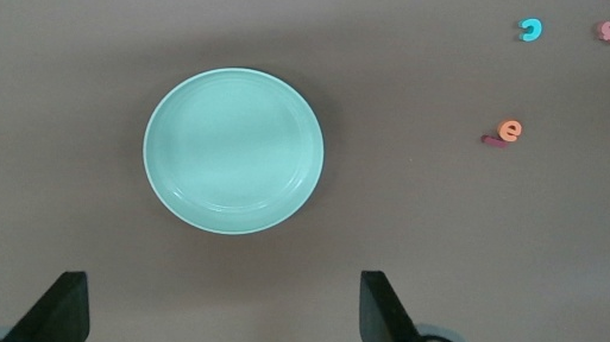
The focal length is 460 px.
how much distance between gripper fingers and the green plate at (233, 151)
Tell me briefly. The Euclidean distance from the gripper fingertips to the green plate at (233, 151) is 36.1 cm.
